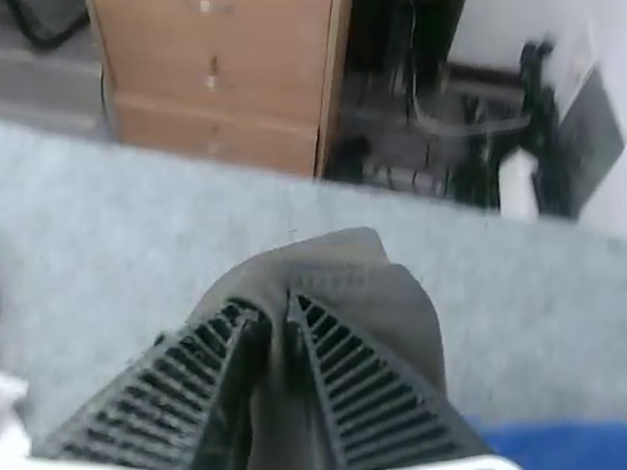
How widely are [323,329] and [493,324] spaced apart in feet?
1.191

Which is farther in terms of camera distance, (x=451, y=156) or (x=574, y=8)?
(x=451, y=156)

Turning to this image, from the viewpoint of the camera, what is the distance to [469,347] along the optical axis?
436mm

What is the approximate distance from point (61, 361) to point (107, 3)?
0.917 metres

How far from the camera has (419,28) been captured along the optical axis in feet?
5.383

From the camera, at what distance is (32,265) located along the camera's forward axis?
1.533 ft

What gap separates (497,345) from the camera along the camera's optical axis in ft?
1.435

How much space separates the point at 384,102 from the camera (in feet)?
5.438

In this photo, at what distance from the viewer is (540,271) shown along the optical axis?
0.475 m

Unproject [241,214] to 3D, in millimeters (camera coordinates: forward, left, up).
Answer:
(502, 63, 18)

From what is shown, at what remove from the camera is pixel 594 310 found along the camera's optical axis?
1.497 feet

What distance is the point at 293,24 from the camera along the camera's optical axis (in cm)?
111.8

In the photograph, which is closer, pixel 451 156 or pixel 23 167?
pixel 23 167

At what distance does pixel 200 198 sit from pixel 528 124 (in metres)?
1.148

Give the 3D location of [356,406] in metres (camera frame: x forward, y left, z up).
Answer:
(0.093, -0.007, -0.027)

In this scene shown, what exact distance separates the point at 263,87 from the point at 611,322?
3.105 feet

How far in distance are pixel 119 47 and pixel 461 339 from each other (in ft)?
3.407

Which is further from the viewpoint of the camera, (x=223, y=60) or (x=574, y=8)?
(x=574, y=8)

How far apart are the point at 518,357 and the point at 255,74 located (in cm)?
94.1

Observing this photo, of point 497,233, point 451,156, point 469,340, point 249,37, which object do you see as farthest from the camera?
point 451,156

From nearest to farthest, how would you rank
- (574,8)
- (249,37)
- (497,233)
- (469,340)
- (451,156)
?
(469,340) < (497,233) < (249,37) < (574,8) < (451,156)

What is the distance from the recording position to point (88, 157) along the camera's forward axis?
53.5 cm

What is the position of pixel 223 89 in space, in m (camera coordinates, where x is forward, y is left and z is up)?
(1.262, 0.198, 0.321)
